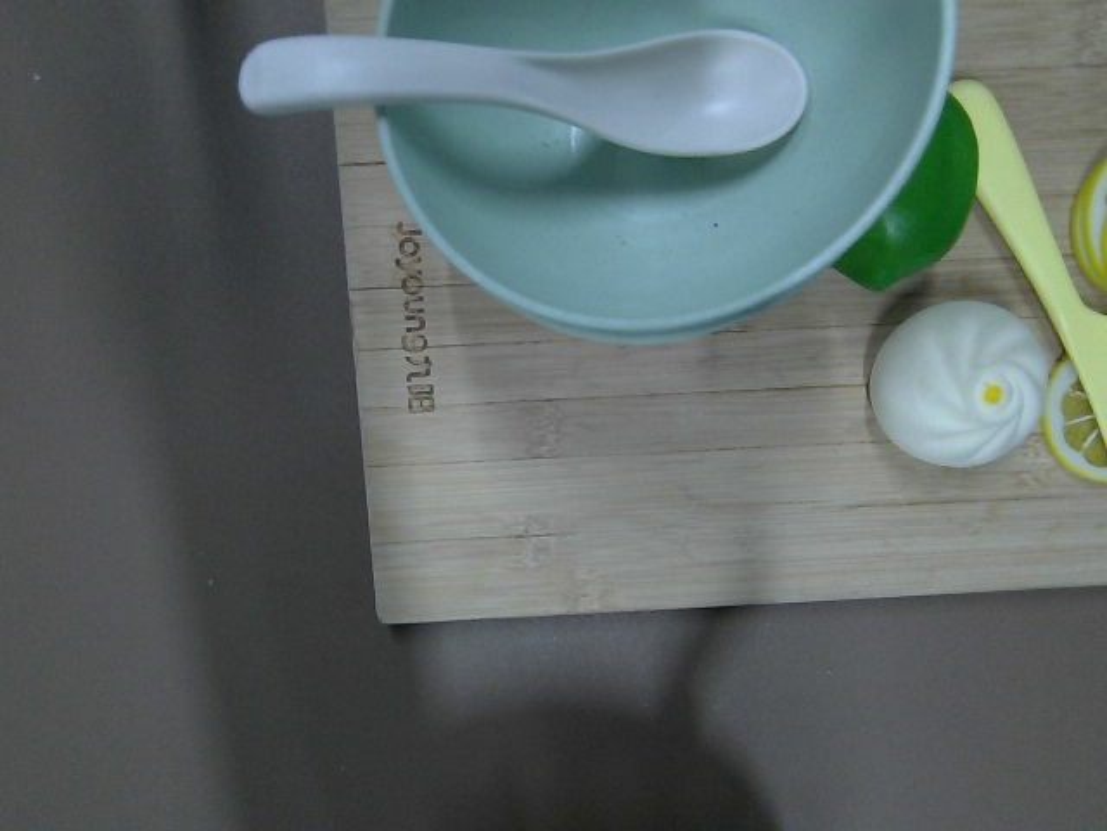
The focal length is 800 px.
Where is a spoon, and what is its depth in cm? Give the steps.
Pixel: (720, 90)
Opposite edges: (241, 92), (806, 92)
Size in the image = 806 - 241 = 565 px
True size ≈ 15.0 cm
Depth = focal length · true size / size in the image = 800 · 15.0 / 565 = 21.2 cm
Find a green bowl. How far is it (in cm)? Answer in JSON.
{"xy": [606, 241], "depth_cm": 23.7}
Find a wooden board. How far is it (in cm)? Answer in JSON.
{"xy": [713, 471], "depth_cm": 30.9}
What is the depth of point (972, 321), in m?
0.276
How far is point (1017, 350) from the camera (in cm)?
27.3
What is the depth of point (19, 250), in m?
0.307
